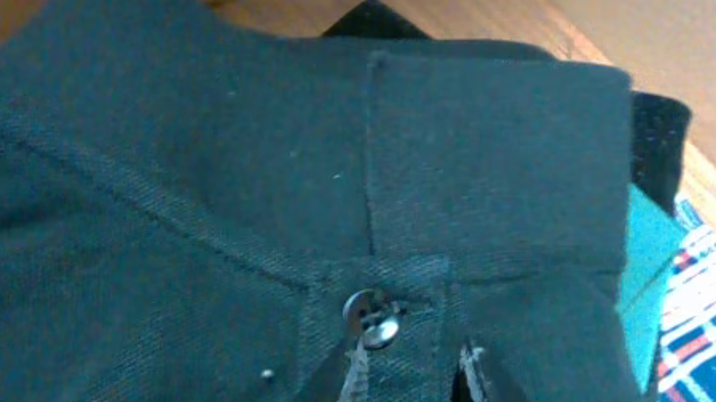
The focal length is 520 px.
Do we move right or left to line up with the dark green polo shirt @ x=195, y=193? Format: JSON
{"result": "left"}
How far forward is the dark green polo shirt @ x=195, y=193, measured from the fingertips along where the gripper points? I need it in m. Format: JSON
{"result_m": 0.075}
